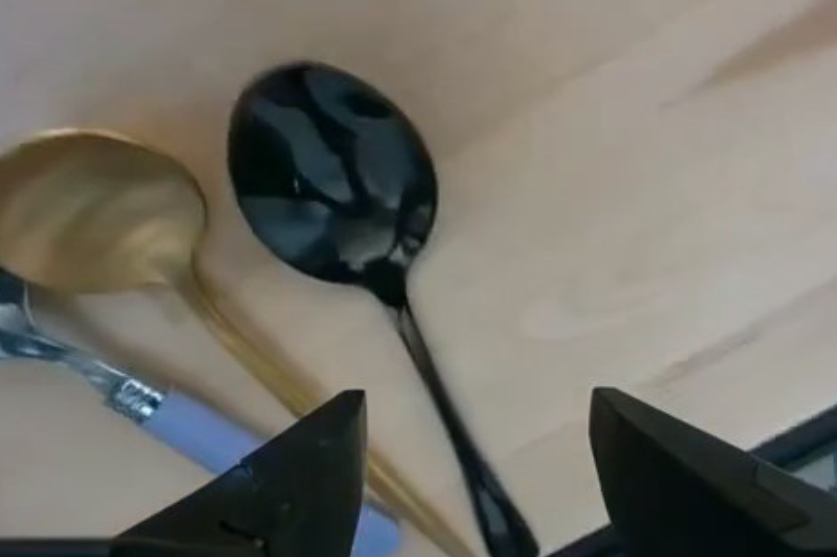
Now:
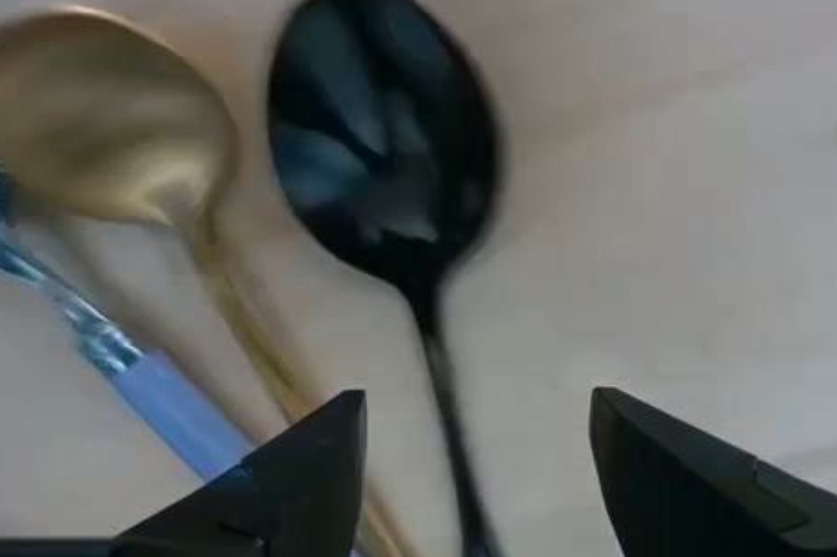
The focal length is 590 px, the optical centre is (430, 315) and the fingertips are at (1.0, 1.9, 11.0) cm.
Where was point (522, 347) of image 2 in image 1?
[485, 317]
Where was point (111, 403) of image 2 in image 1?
[146, 444]
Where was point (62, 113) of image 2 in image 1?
[64, 217]
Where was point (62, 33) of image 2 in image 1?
[52, 154]
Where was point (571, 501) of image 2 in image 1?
[558, 425]
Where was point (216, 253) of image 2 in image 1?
[208, 296]
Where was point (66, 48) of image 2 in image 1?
[54, 164]
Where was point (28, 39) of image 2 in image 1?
[19, 165]
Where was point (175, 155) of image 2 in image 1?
[163, 229]
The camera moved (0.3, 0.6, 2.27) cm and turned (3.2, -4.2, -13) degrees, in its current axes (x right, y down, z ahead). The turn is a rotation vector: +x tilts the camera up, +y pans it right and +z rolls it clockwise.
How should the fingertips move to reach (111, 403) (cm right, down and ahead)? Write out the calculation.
Match in image 1: (146, 444)
Lens distortion: small
With the camera's turn undone = (146, 444) rotated by (-3.2, 4.2, 13) degrees = (170, 412)
Disparity in x = 170 - 111 = 59 px
Pixels from centre = 170 - 430 = -260 px
Depth = (focal length · move right - pixels from centre · move ahead) / disparity = (590 · 0.3 - (-260) · 2.27) / 59 = (177 - (-590.2)) / 59 = 767.2 / 59 = 13.0 cm
Right of the camera = (x - centre x) · depth / focal length = (111 - 430) · 13.0 / 590 = -7.0 cm
Down from the camera = (y - centre y) · depth / focal length = (403 - 315) · 13.0 / 590 = 1.9 cm
From the fingertips = (right, down, depth) - fingertips = (-7.0, 1.9, 13.0) - (1.0, 1.9, 11.0) = (-8.0, 0.0, 2.0) cm
Is that point where the fingertips would close? no
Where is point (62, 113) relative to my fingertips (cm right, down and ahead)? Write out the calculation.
Match in image 1: (64, 217)
Lens distortion: small
With the camera's turn undone = (64, 217) rotated by (-3.2, 4.2, 13) degrees = (150, 183)
Disparity in x = 150 - 62 = 88 px
Pixels from centre = 150 - 430 = -280 px
Depth = (focal length · move right - pixels from centre · move ahead) / disparity = (590 · 0.3 - (-280) · 2.27) / 88 = (177 - (-635.6)) / 88 = 812.6 / 88 = 9.2 cm
Right of the camera = (x - centre x) · depth / focal length = (62 - 430) · 9.2 / 590 = -5.7 cm
Down from the camera = (y - centre y) · depth / focal length = (113 - 315) · 9.2 / 590 = -3.1 cm
From the fingertips = (right, down, depth) - fingertips = (-5.7, -3.1, 9.2) - (1.0, 1.9, 11.0) = (-6.7, -5.0, -1.8) cm
Is that point where the fingertips would close? no
